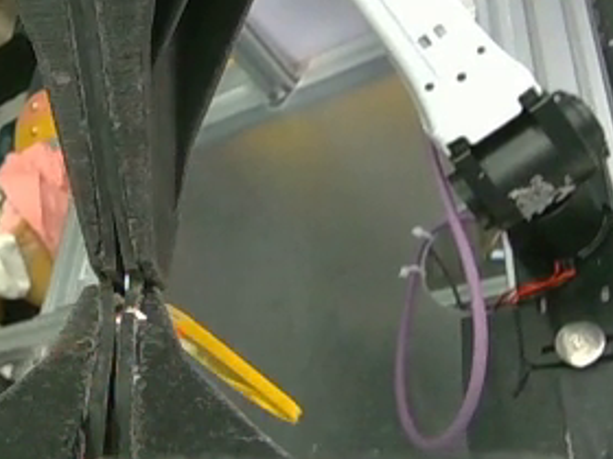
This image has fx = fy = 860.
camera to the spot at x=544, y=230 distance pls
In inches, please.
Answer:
About 23.5 inches from the camera.
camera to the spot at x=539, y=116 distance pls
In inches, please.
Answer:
About 20.5 inches from the camera.
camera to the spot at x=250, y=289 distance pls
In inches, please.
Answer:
About 30.3 inches from the camera.
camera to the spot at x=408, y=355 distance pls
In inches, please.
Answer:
About 25.5 inches from the camera.
